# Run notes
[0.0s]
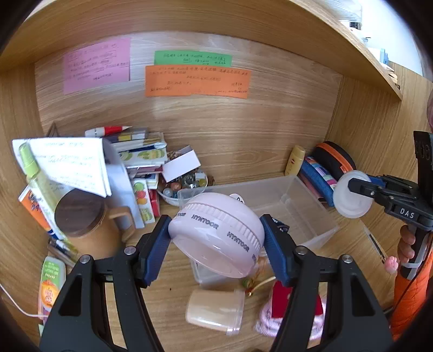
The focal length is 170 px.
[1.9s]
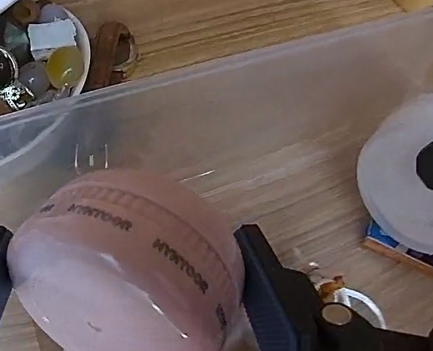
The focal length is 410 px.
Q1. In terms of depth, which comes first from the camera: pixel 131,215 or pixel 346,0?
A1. pixel 131,215

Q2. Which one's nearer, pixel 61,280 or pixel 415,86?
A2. pixel 61,280

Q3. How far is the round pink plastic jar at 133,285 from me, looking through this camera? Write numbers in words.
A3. eight centimetres

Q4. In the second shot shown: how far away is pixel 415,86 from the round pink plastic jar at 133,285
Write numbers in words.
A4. twenty-two centimetres

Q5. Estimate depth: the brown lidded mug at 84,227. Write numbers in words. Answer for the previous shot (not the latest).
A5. fifteen centimetres

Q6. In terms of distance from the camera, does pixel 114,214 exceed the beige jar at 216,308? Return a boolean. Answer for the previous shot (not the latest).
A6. true

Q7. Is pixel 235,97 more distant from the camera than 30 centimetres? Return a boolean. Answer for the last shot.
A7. false

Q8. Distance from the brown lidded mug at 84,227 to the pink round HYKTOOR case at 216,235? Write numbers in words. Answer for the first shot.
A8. eighteen centimetres

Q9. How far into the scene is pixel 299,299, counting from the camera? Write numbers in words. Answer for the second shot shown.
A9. nine centimetres

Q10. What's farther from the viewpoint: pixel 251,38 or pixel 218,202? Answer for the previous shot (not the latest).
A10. pixel 251,38

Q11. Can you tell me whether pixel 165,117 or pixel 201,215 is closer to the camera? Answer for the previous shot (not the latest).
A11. pixel 201,215

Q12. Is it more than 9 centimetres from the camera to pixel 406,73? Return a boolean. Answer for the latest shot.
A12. true

